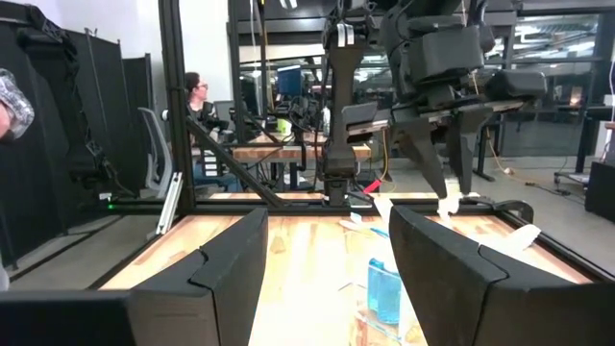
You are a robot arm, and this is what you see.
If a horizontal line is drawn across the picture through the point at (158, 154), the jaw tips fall below it.
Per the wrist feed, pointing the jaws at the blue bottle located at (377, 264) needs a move down.
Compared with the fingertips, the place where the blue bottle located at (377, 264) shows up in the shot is lower.
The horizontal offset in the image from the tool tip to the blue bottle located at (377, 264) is 7.8 cm to the right.
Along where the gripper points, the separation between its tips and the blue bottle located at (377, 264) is 22.5 cm.
